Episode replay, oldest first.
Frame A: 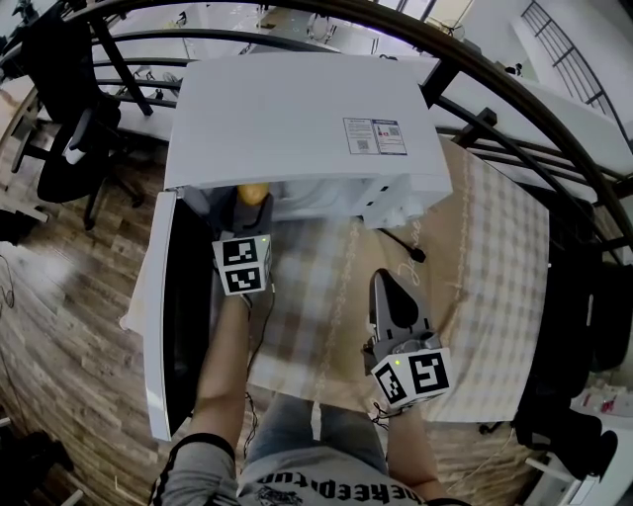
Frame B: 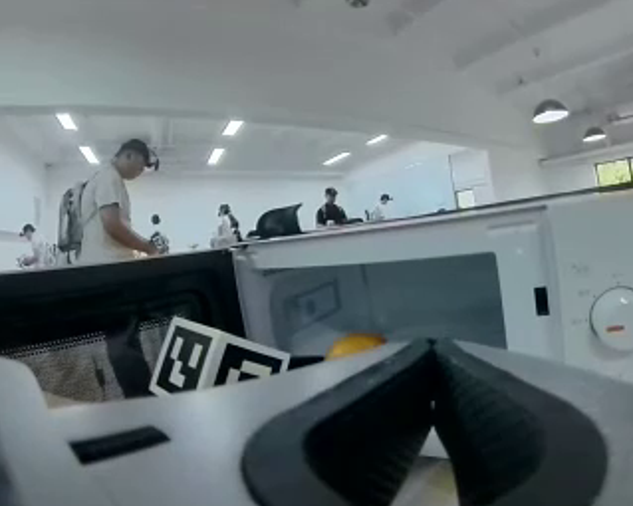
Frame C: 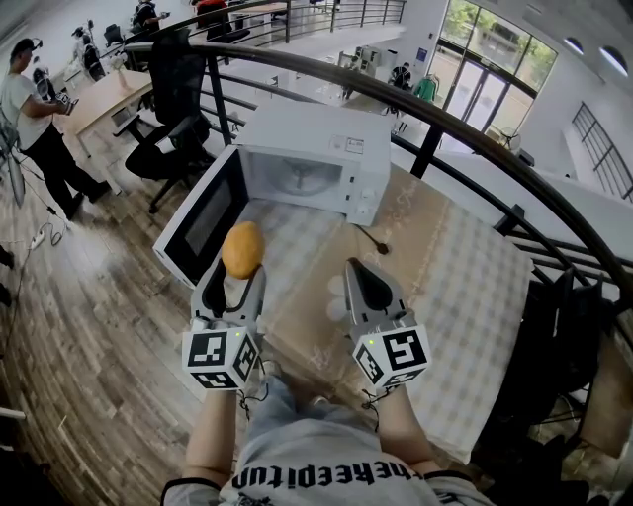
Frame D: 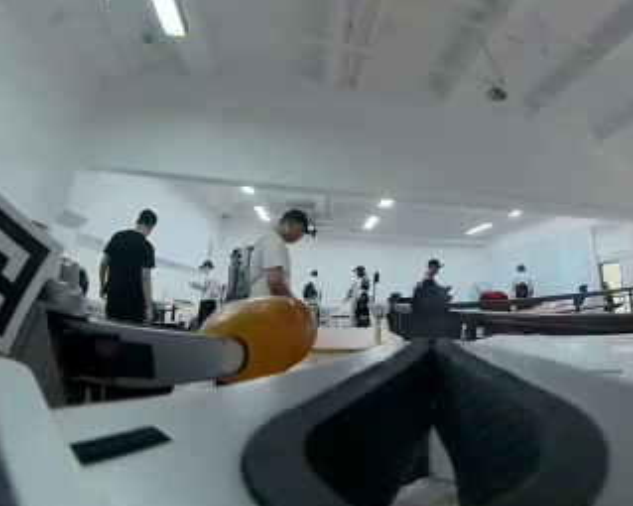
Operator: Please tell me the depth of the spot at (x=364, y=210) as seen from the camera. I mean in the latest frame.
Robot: roughly 19.4 feet
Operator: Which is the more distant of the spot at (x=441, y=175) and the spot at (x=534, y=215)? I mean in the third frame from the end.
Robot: the spot at (x=441, y=175)
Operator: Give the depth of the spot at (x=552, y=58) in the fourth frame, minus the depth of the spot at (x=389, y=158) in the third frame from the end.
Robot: -11.8 feet
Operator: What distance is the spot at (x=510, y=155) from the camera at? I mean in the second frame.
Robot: roughly 15.9 feet
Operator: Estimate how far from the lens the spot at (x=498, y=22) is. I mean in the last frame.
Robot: roughly 6.0 feet
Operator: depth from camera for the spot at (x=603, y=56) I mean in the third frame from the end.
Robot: roughly 8.1 feet
